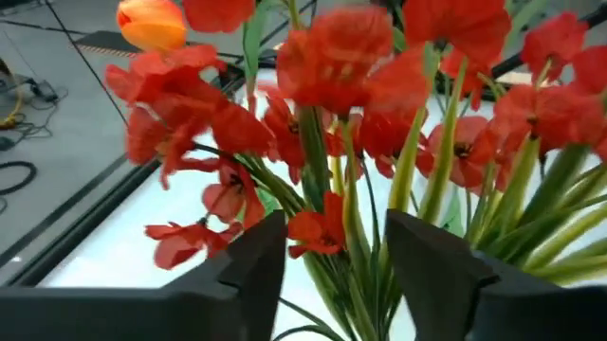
The spot at <565, 278> closer than 270 mm to the lens? Answer yes or no.
=> yes
Could you estimate how far the spot at <574, 21> is from the camera?
=> Depth: 148 mm.
What's the range from the camera to the spot at <450, 321>?
=> Maybe 67 mm.
What is the true 3D distance from the spot at <496, 179> to the spot at <116, 128>?
=> ~2491 mm
Compared with the spot at <346, 102>, is the spot at <496, 179> closer to the camera? Answer yes or no.
=> no
